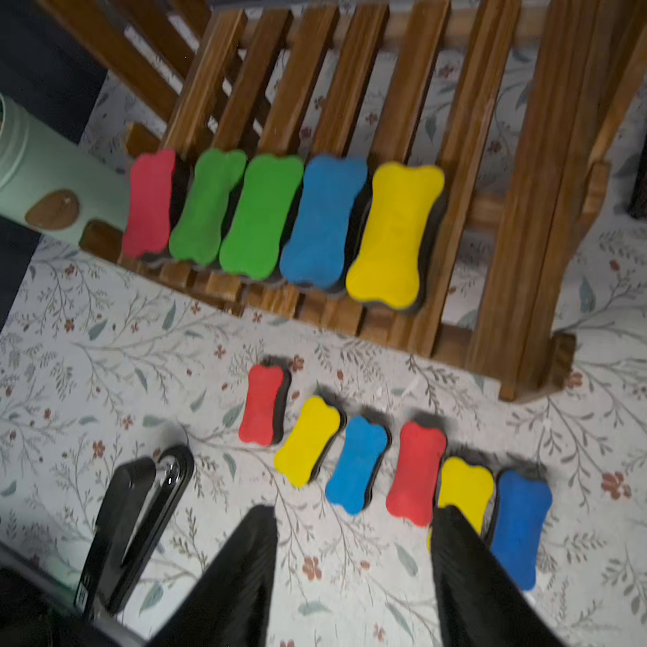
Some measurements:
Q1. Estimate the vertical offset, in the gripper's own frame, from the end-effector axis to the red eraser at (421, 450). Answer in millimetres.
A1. The TCP, moving up or down in the gripper's own frame to center on the red eraser at (421, 450), needs to go 134 millimetres down.

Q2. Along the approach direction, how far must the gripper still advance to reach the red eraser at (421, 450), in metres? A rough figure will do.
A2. Looks like 0.16 metres.

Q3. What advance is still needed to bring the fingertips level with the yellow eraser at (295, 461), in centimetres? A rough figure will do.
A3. 17 centimetres forward.

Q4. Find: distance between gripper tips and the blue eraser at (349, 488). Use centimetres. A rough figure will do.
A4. The gap is 22 centimetres.

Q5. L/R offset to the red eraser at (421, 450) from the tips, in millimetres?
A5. From here, 51 millimetres to the right.

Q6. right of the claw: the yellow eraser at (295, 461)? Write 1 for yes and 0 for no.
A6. 0

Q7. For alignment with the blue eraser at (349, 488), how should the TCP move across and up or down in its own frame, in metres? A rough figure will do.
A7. The alignment correction needed for the blue eraser at (349, 488) in gripper coordinates is 0.01 metres to the left and 0.17 metres down.

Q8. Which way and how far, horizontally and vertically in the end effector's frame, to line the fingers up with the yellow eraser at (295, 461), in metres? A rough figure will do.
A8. You'd move 0.06 metres to the left and 0.16 metres down.

